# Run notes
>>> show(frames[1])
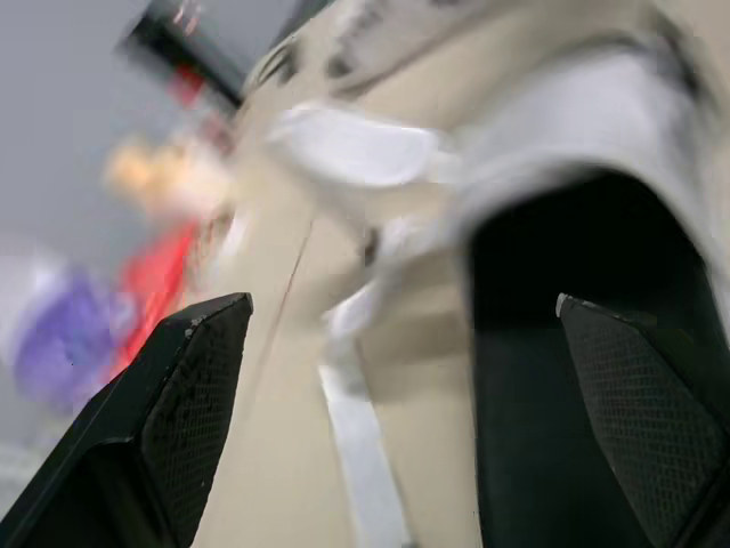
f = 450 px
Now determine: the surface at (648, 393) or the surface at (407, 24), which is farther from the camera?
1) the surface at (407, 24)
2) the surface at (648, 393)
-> 1
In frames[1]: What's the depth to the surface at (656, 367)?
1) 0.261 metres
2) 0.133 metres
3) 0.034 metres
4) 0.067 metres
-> 4
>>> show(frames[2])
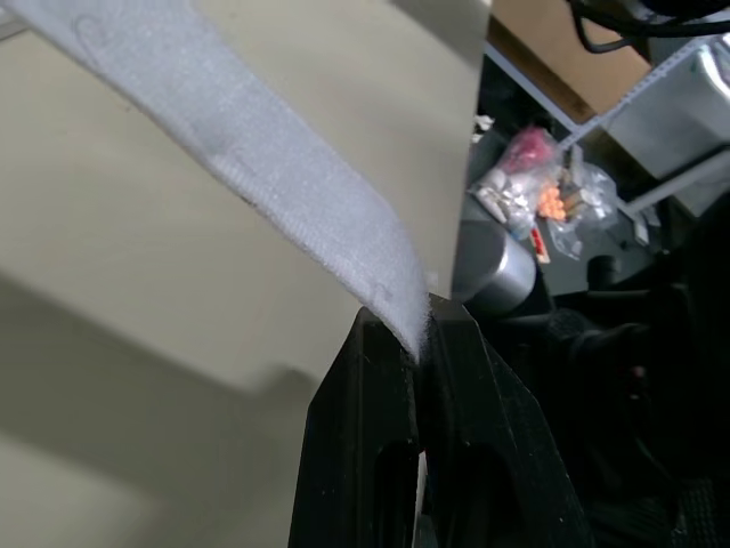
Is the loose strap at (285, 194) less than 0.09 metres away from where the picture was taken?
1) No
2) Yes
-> 2
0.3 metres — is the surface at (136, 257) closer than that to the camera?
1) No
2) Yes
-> 2
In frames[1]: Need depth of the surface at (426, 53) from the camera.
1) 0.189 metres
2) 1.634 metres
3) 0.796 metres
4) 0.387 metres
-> 4
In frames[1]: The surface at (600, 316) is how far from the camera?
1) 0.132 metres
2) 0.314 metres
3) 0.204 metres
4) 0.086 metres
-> 4
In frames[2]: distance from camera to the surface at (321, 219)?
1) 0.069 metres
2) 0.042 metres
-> 1
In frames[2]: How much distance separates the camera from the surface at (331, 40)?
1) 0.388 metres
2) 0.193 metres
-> 2
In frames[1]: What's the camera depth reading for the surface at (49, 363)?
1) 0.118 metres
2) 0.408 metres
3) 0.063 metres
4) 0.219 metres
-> 2
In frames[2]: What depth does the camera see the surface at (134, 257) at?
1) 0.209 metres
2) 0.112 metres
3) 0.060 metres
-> 2
